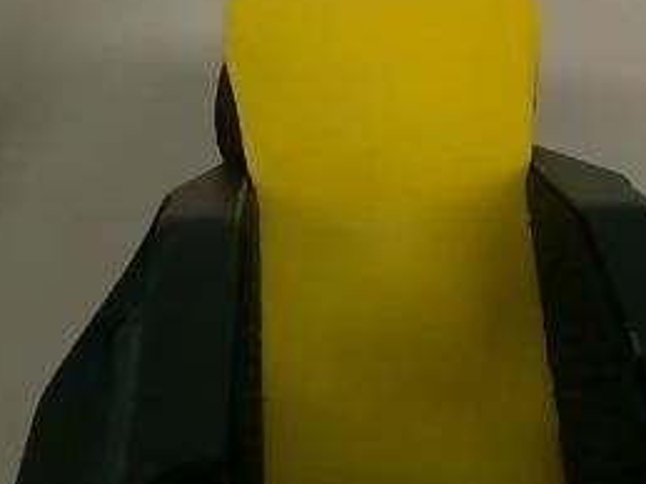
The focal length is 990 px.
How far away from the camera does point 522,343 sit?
8.6cm

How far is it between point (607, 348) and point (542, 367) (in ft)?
0.043

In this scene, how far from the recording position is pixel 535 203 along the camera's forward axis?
0.089 m

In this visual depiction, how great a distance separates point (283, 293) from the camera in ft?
0.282

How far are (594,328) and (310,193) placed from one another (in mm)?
27

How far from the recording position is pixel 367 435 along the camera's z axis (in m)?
0.085

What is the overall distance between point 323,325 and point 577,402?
0.021 m

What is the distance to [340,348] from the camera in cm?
8.6

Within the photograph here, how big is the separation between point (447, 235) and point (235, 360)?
1.05 inches

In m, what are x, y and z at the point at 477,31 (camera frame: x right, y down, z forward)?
(0.015, -0.021, 0.096)

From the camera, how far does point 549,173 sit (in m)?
0.088

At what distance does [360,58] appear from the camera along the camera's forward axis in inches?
3.63

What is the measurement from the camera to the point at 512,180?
90 millimetres

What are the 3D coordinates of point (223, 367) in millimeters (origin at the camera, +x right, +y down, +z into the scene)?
(-7, 8, 67)

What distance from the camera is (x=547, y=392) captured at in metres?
0.085

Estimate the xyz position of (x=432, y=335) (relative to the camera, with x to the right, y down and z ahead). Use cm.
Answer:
(0.9, 0.8, 8.6)
